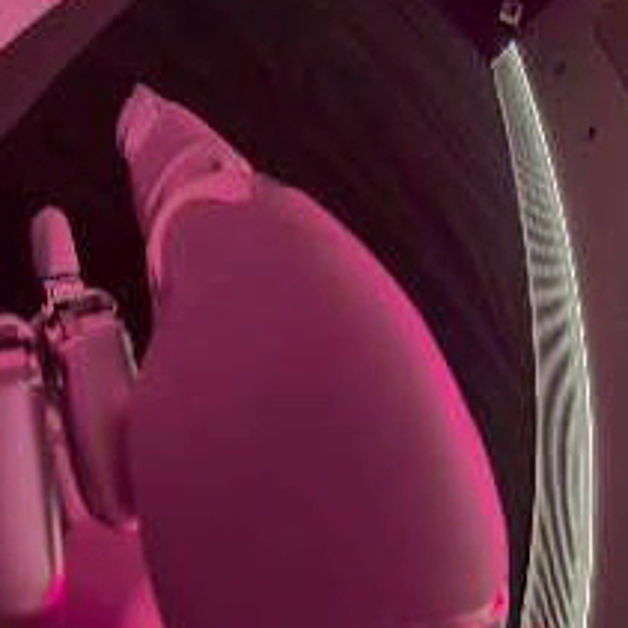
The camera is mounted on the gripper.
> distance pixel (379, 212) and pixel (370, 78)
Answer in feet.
approx 1.6 feet
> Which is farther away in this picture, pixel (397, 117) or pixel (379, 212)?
That would be pixel (397, 117).
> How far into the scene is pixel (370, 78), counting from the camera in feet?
Its depth is about 4.5 feet.
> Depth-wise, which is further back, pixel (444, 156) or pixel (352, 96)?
The more distant is pixel (444, 156).
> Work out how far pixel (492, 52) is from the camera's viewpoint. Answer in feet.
Roughly 8.1 feet.
